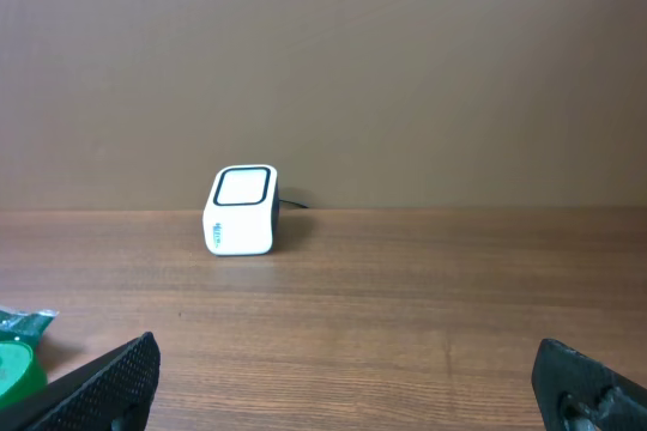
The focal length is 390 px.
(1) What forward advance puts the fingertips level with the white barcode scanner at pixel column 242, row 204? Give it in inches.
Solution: Roughly 16 inches ahead of the tips.
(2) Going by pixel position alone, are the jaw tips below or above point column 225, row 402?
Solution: In the photo, the jaw tips are above point column 225, row 402.
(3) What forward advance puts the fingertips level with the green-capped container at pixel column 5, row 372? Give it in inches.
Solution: Roughly 4 inches ahead of the tips.
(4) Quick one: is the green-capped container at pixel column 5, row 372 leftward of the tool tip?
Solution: Yes
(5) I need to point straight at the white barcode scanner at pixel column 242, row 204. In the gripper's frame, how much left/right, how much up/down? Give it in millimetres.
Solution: It's 140 millimetres left and 130 millimetres down.
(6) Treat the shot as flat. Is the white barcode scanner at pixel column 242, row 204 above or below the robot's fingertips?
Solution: The white barcode scanner at pixel column 242, row 204 appears above the robot's fingertips in the shot.
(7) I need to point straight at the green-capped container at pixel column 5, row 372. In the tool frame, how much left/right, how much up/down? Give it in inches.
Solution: Shift 8 inches left and 5 inches down.
